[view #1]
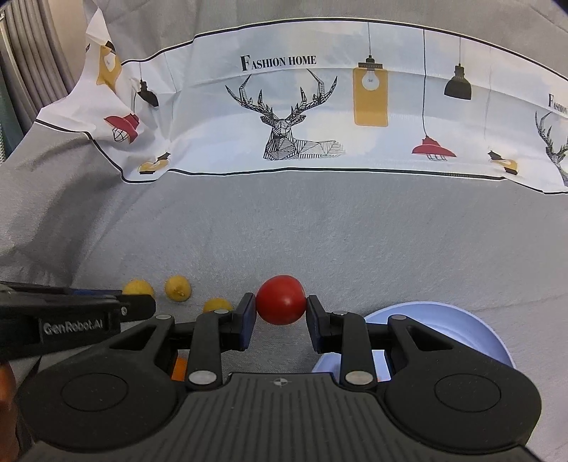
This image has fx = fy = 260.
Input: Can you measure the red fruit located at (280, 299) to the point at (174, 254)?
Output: roughly 0.202 metres
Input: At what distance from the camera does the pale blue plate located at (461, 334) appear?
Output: roughly 0.186 metres
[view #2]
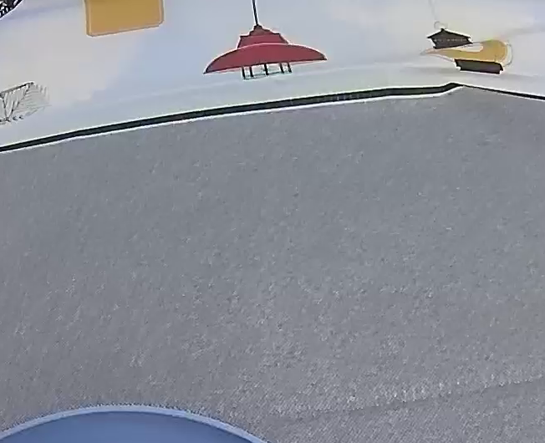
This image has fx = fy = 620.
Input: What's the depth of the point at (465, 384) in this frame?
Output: roughly 0.245 metres
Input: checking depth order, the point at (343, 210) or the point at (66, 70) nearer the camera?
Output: the point at (343, 210)
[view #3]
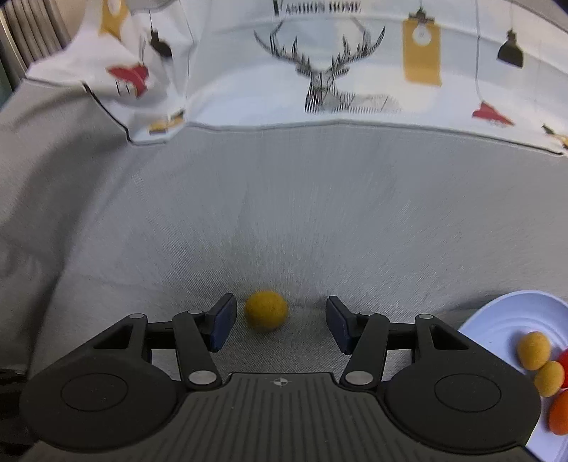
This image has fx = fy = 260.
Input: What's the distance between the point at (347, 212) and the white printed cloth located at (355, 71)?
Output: roughly 0.257 metres
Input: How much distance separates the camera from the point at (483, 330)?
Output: roughly 0.126 metres
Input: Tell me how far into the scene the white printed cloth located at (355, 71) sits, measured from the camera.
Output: roughly 0.321 metres
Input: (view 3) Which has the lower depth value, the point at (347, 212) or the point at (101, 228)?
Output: the point at (347, 212)
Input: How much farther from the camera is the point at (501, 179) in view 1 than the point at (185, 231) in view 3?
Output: 0.083 metres
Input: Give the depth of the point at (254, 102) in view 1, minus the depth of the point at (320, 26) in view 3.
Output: 0.138 metres
